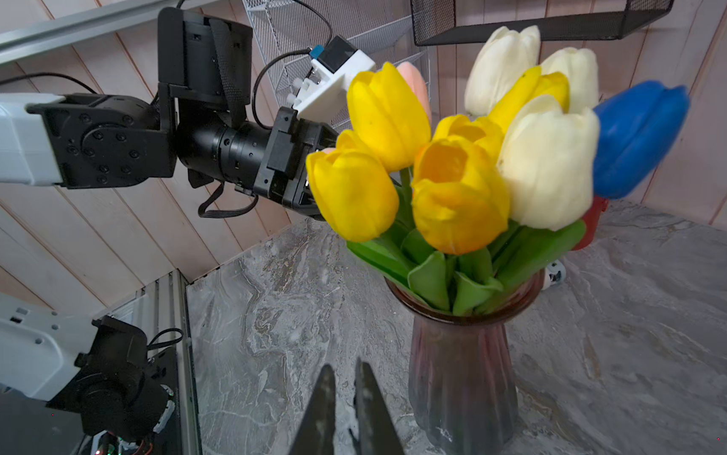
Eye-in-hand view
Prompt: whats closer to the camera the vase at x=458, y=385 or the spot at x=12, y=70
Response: The vase at x=458, y=385.

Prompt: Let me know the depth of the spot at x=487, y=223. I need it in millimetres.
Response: 94 mm.

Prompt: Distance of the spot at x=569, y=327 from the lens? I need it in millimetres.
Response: 362 mm.

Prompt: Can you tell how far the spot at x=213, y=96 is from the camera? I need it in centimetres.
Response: 22.0 cm.

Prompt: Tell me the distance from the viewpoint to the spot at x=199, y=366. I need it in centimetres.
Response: 43.3 cm.

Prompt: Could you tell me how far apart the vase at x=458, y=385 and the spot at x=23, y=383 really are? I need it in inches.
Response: 15.3 in.

